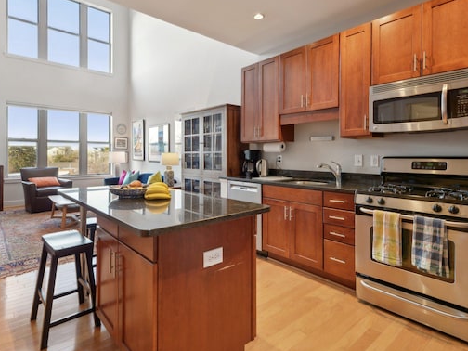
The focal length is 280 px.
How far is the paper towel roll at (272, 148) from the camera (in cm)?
374.8
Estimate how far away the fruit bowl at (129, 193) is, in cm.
205.1
